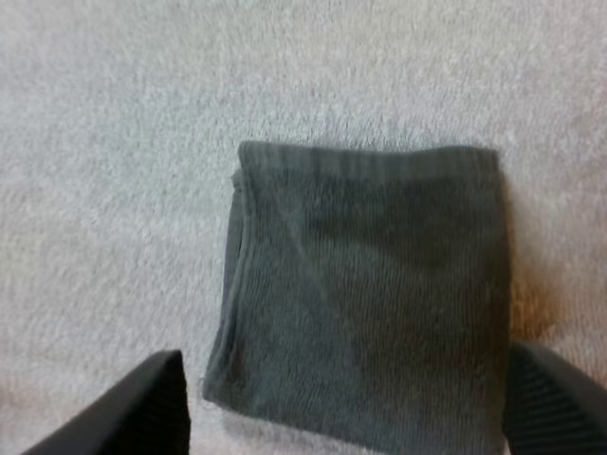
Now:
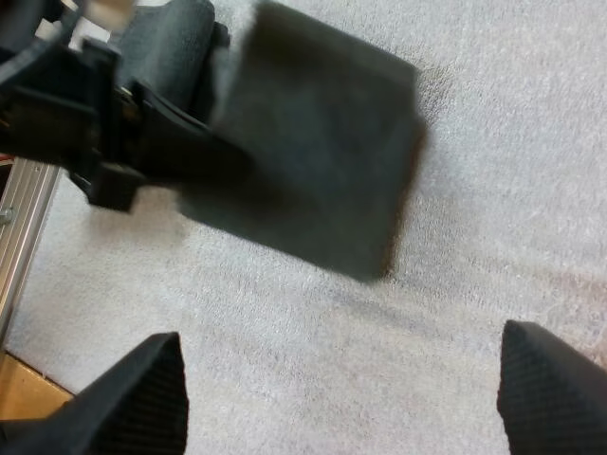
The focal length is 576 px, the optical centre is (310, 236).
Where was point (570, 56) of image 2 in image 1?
[341, 63]
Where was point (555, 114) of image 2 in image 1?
[334, 133]
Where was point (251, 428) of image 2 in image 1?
out of view
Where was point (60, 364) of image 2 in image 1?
out of view
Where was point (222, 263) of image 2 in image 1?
out of view
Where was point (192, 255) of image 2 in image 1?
out of view
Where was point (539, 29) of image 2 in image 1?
[303, 31]
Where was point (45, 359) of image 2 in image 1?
out of view
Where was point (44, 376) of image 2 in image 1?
out of view
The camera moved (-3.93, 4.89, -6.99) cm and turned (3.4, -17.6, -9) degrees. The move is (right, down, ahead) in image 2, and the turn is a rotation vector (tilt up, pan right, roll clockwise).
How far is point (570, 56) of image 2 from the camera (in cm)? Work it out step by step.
Match in image 1: (341, 63)
Lens distortion: small
With the camera's turn undone = (341, 63) rotated by (-3.4, 17.6, 9) degrees = (551, 110)
Shift in y = 110 - 56 = 54 px
Pixels from centre = 110 - 236 = -126 px
Depth = (focal length * move down - pixels from centre * move ahead) / shift = (576 * 4.89 - (-126) * (-6.99)) / 54 = (2816.64 - 880.74) / 54 = 1935.9 / 54 = 35.9 cm
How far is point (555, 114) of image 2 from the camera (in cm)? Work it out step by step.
Match in image 1: (334, 133)
Lens distortion: small
With the camera's turn undone = (334, 133) rotated by (-3.4, 17.6, 9) degrees = (532, 182)
Shift in y = 182 - 114 = 68 px
Pixels from centre = 182 - 236 = -54 px
Depth = (focal length * move down - pixels from centre * move ahead) / shift = (576 * 4.89 - (-54) * (-6.99)) / 68 = (2816.64 - 377.46) / 68 = 2439.18 / 68 = 35.9 cm
